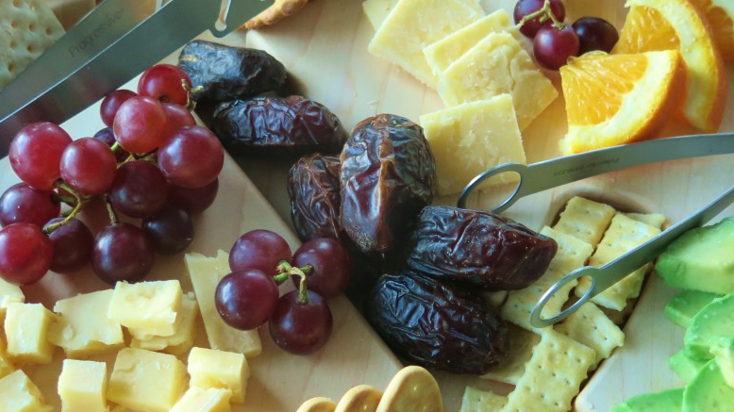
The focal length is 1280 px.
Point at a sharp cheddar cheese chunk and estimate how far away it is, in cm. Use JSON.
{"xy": [498, 77], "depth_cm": 46.3}
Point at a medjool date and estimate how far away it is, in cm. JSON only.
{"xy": [477, 248], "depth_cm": 41.0}
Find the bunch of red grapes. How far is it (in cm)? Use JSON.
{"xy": [111, 173], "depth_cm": 42.5}
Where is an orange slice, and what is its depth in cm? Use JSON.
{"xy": [685, 37], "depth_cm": 46.3}
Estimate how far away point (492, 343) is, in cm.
41.4
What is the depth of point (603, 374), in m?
0.418
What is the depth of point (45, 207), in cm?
43.1
